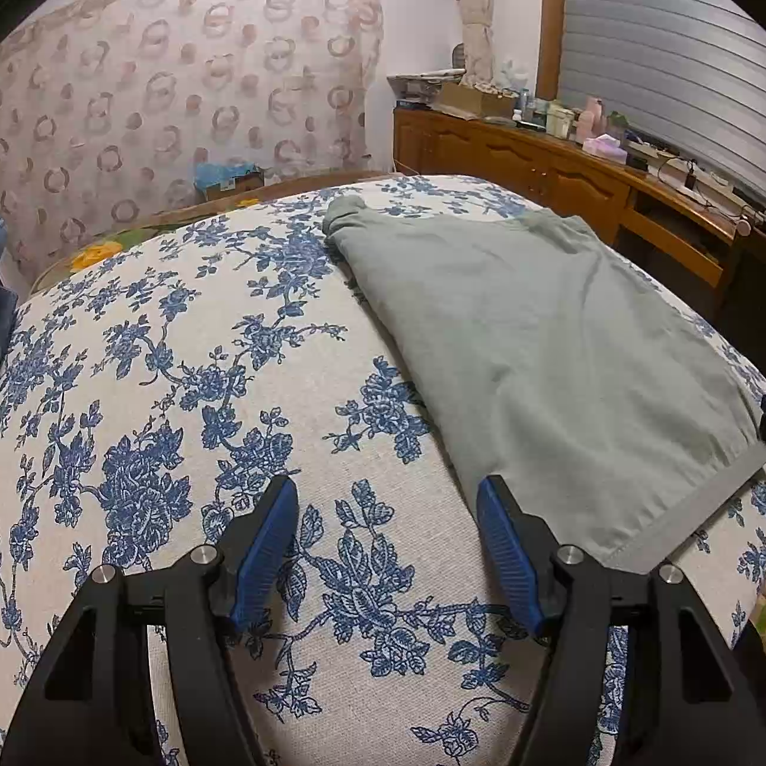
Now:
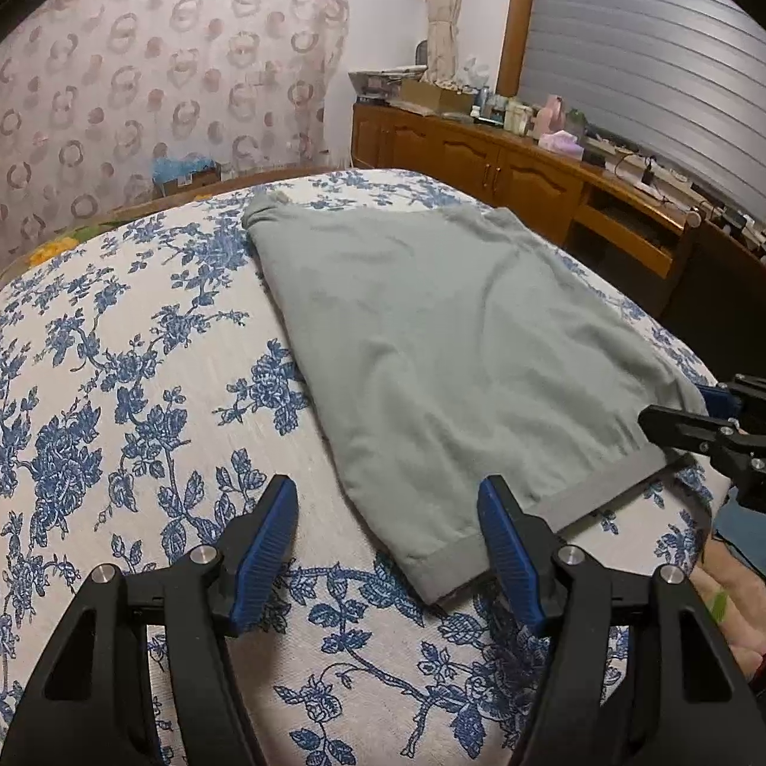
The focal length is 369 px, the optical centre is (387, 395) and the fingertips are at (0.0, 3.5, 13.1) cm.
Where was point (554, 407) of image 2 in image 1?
[656, 426]
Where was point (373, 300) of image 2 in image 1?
[481, 314]
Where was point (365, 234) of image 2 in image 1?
[454, 243]
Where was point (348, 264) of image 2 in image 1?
[448, 275]
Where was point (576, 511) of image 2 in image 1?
[682, 532]
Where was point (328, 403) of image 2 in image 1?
[458, 429]
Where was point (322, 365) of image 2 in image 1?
[447, 386]
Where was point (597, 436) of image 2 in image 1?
[694, 455]
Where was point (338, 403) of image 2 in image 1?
[470, 429]
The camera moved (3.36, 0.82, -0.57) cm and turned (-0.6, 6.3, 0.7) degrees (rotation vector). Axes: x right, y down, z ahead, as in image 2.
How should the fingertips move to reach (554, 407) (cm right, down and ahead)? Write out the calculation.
In image 1: (656, 426)
Lens distortion: too large to triangulate
Estimated depth ≈ 15.7 cm
Right of the camera ≈ 7.7 cm
Down from the camera ≈ 0.5 cm
Offset = (right, down, depth) - fingertips = (7.7, 0.5, 15.7) - (0.0, 3.5, 13.1) = (7.7, -3.0, 2.6) cm
Between the fingers? no
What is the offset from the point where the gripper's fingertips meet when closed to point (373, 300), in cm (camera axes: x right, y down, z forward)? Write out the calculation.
In image 1: (481, 314)
Lens distortion: small
Corrected for the turn = (481, 314) rotated by (0.6, -6.3, -0.7) degrees = (438, 311)
Parallax in x = 438 - 373 = 65 px
Pixels from centre = 438 - 387 = 51 px
Depth = (focal length × move right - pixels from centre × move ahead) / parallax = (369 × 3.36 - 51 × (-0.57)) / 65 = (1239.84 - (-29.07)) / 65 = 1268.91 / 65 = 19.5 cm
Right of the camera ≈ -0.7 cm
Down from the camera ≈ -5.2 cm
Offset = (right, down, depth) - fingertips = (-0.7, -5.2, 19.5) - (0.0, 3.5, 13.1) = (-0.7, -8.7, 6.4) cm
Between the fingers? no
